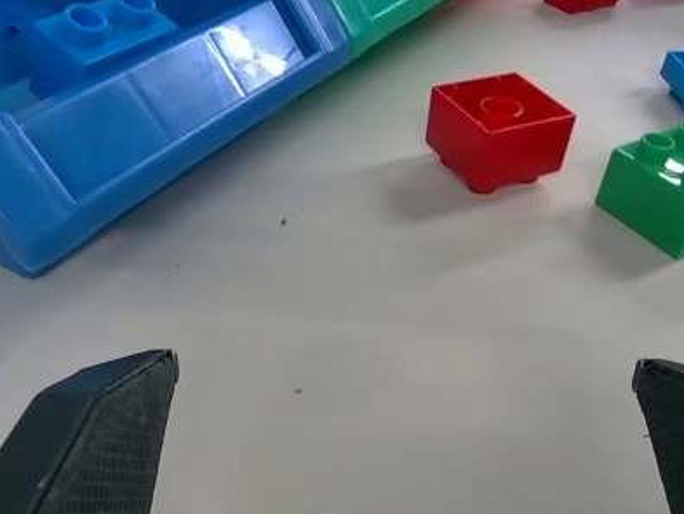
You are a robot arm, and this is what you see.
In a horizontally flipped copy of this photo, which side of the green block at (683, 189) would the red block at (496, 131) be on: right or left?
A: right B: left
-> A
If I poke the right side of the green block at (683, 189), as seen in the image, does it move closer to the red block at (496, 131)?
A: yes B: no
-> A
